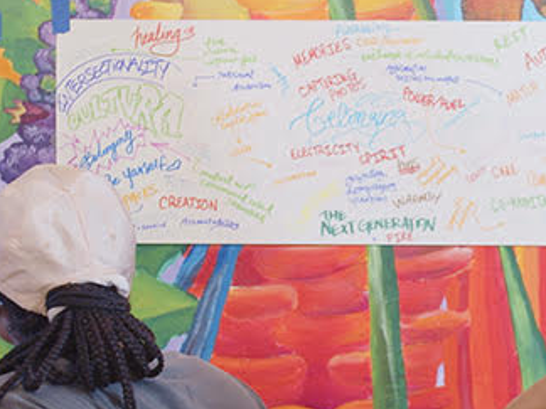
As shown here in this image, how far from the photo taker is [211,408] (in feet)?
6.81

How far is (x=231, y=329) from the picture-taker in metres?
3.45

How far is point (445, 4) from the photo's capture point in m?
3.41

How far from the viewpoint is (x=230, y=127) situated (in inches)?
136

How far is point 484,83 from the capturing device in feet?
11.1

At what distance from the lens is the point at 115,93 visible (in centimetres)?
350

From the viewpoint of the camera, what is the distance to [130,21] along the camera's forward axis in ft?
11.5

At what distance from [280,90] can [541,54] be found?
70 cm

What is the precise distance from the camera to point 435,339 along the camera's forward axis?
3.38 m

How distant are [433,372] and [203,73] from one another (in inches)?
39.6

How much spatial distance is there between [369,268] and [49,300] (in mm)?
1521

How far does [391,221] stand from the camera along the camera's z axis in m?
3.40

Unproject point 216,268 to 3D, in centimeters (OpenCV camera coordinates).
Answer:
(-15, 17, 346)

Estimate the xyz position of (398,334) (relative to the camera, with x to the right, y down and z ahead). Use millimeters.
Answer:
(335, 346, 3397)

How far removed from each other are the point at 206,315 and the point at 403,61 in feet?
2.81

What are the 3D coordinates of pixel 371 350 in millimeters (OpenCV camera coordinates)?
(264, 391, 3407)
